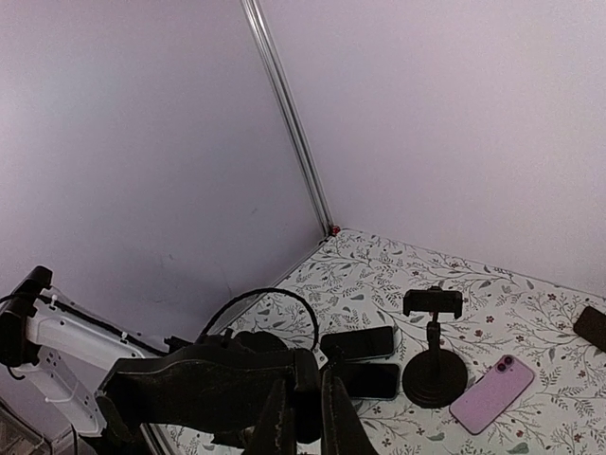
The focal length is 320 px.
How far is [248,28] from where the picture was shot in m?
0.703

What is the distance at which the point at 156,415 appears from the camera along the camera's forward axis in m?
0.099

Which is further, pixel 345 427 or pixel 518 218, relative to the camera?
pixel 518 218

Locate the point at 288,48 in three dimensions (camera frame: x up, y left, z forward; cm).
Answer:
(43.5, 3.8, 71.6)

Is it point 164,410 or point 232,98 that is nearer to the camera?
point 164,410

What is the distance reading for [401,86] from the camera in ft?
1.871

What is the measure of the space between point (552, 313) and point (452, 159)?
36.2 cm

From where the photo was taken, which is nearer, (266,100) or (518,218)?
(518,218)

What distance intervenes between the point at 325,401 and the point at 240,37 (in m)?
0.818

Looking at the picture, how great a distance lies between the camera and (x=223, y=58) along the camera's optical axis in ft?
2.242

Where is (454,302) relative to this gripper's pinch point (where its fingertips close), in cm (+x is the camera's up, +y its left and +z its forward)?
(-3.8, -17.5, 24.9)

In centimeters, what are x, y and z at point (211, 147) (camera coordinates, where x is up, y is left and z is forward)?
(18.2, 21.5, 71.8)

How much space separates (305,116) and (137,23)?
0.477 meters

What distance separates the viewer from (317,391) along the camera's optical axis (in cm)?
8.7

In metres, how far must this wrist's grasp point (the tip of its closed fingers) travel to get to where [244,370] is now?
0.021

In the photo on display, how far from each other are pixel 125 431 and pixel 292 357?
0.072 m

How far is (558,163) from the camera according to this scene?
0.416 meters

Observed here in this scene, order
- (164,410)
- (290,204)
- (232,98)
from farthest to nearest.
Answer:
(290,204), (232,98), (164,410)

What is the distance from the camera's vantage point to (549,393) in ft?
1.169

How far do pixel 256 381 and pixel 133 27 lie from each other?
72.6cm

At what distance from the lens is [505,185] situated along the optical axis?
1.705 ft

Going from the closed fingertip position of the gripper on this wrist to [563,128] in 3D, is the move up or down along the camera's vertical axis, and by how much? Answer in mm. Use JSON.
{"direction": "up", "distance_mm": 206}

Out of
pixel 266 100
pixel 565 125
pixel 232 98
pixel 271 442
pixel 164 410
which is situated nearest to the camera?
pixel 271 442

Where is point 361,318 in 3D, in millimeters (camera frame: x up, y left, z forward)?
(-192, -119, 647)

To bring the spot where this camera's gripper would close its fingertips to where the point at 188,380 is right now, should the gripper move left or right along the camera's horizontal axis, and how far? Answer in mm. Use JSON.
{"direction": "left", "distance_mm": 40}

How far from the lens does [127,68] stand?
0.548m

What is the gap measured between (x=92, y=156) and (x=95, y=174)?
0.037 metres
